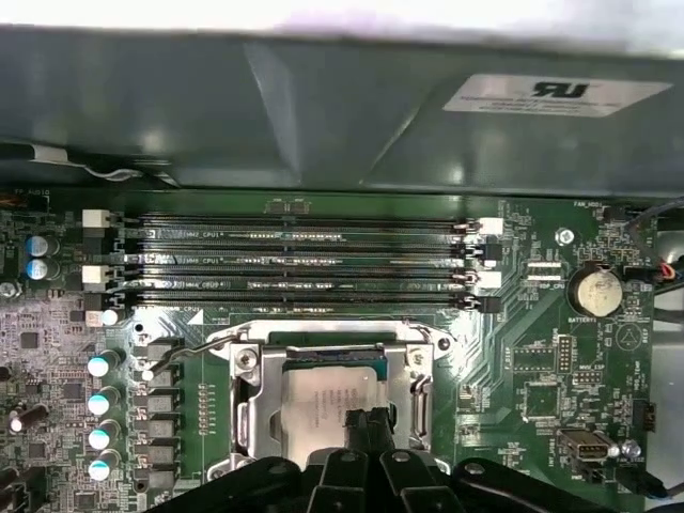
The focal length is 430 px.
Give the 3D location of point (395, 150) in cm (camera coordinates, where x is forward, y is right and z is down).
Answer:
(10.9, 1.4, -2.9)

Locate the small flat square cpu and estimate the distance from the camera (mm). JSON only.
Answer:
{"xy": [321, 401], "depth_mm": 170}

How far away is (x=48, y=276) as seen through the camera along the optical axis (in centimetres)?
16.5

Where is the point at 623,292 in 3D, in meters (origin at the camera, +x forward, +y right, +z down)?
(0.187, 0.126, 0.013)

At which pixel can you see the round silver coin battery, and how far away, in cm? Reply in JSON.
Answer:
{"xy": [596, 288], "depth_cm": 17.9}

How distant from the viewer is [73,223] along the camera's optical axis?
0.169 m

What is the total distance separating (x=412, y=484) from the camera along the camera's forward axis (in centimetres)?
9.7

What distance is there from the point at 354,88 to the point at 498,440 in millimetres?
172

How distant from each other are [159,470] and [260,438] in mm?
46

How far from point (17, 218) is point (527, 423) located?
0.757 ft

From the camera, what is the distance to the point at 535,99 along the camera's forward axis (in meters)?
0.069

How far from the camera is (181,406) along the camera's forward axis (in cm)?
17.5

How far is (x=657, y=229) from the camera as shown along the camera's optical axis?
0.669 feet

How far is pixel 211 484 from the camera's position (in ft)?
0.320

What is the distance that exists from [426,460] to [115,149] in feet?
0.411

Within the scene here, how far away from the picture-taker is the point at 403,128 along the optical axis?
3.54 inches

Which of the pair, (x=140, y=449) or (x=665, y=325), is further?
(x=665, y=325)

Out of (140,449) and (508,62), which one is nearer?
(508,62)

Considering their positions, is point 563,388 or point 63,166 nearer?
point 63,166
